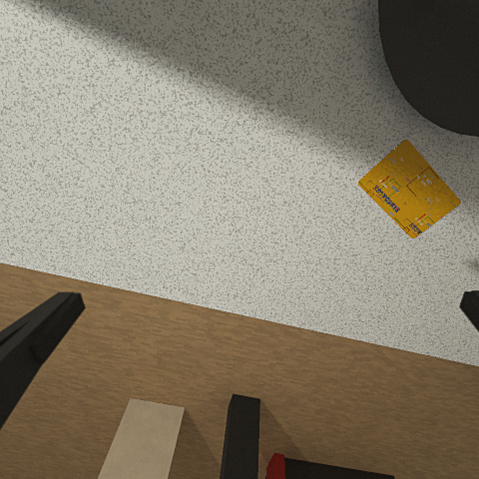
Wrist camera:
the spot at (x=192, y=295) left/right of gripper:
Left.
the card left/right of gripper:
Right.
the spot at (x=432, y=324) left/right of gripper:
Right.
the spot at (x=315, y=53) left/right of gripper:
Right.
